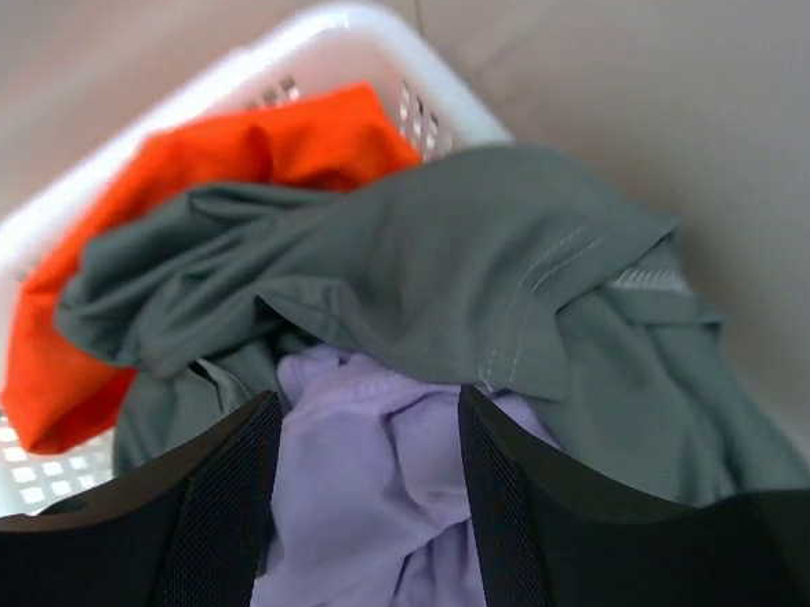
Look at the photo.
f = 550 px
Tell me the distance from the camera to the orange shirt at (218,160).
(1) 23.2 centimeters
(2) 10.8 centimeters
1
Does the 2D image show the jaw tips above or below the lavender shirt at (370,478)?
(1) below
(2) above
2
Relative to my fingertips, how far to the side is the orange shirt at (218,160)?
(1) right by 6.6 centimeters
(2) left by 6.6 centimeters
2
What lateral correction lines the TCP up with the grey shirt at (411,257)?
Right by 1.4 centimeters
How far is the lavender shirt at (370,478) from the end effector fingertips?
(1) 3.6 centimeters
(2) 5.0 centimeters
1
